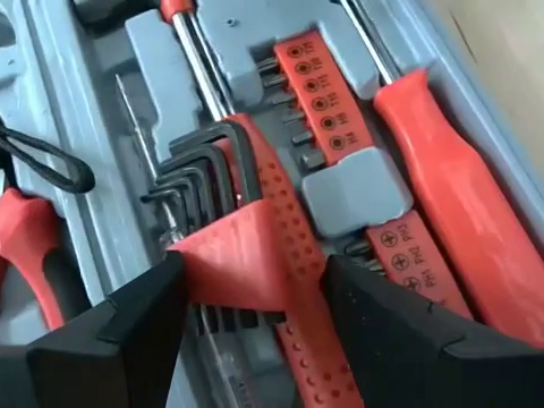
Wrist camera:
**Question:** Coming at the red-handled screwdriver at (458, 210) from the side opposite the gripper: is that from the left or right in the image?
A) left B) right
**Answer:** B

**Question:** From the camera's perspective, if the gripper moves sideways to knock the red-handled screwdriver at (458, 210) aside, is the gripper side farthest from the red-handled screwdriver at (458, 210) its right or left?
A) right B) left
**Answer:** B

